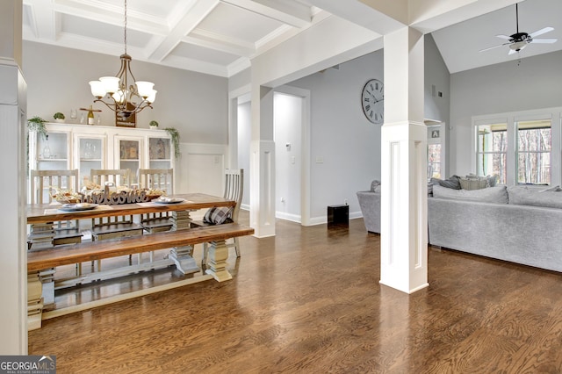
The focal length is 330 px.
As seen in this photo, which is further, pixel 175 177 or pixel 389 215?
pixel 175 177

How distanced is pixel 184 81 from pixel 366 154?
11.7ft

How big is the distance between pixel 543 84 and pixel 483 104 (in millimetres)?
1081

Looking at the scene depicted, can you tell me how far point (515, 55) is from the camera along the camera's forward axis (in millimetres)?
6680

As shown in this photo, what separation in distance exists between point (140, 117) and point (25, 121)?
4254 millimetres

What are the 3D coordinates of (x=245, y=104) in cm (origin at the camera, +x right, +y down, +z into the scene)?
(-78, -183, 725)

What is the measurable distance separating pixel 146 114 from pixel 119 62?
812 mm

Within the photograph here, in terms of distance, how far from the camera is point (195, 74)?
560 cm

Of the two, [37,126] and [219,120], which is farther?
[219,120]

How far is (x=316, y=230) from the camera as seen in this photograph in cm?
498

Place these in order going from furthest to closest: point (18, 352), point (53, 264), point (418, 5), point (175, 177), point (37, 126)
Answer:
1. point (175, 177)
2. point (37, 126)
3. point (418, 5)
4. point (53, 264)
5. point (18, 352)

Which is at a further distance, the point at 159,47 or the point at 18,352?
the point at 159,47

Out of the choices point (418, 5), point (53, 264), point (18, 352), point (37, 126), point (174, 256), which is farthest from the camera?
point (37, 126)

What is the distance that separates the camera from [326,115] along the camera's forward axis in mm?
5652

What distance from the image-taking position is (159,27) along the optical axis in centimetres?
399

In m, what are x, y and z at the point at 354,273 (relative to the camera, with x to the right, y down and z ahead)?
(0.67, 0.79, 3.02)

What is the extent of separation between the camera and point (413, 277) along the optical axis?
2576mm

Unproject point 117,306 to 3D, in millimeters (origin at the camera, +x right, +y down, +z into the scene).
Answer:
(-1151, 843, 2312)

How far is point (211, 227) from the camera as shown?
2969 millimetres

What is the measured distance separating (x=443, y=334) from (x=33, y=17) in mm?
4901

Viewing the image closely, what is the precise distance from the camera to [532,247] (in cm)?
311

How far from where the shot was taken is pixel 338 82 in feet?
19.0

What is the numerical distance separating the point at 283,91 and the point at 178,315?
12.1ft
